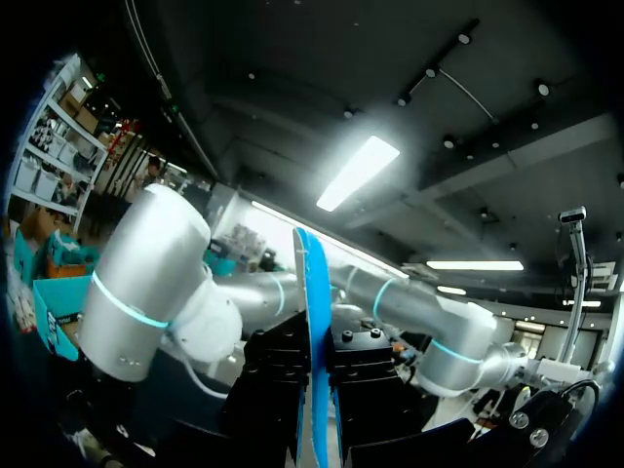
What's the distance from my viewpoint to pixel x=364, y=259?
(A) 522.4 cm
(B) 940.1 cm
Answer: A
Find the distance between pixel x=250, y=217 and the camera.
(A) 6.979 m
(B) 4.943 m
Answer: B
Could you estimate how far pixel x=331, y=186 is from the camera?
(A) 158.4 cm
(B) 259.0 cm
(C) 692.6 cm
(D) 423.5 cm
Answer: B
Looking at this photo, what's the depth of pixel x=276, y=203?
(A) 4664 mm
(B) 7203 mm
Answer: A
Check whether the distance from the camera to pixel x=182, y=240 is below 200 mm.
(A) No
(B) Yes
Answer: B
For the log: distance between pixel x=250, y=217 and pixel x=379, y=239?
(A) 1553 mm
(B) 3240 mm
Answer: B
